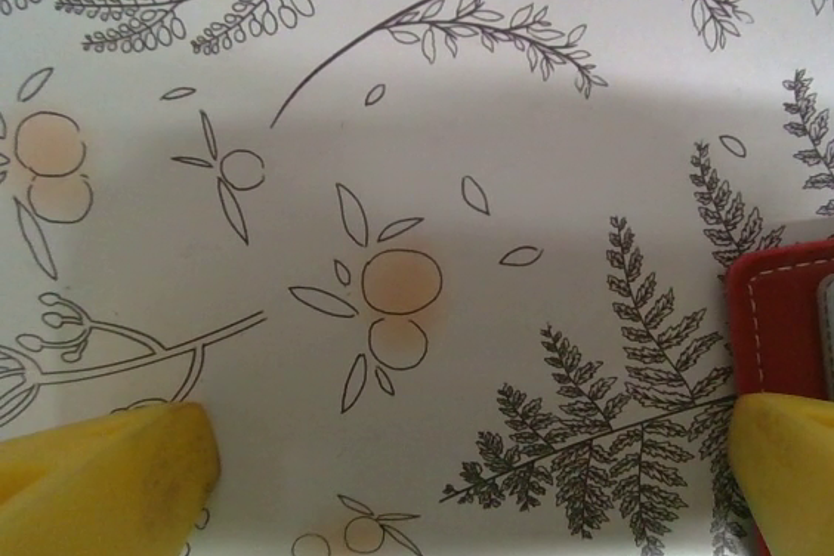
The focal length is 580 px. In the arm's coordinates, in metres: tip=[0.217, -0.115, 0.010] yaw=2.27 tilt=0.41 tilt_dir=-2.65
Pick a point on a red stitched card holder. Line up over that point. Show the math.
Red stitched card holder: at (771, 283)
Going straight down, the gripper lands at: (488, 413)
Error right in the image ≈ 0.046 m
Error up in the image ≈ 0.022 m
Image right, in the arm's axes = (cos(yaw), sin(yaw)) = (cos(2.27), sin(2.27)) = (-0.644, 0.765)
Image up, in the arm's axes = (-sin(yaw), cos(yaw)) = (-0.765, -0.644)
Move = error right × image right + error up × image up = 0.046 × (-0.644, 0.765) + 0.022 × (-0.765, -0.644) = (-0.046, 0.021) m
New position = tip + move = (0.217, -0.115) + (-0.046, 0.021) = (0.171, -0.094) m
Length of the move = √((-0.046)² + 0.021²) = 0.051 m
Lined up before the move (within 0.02 m)? 0.051 ≥ 0.02, so no
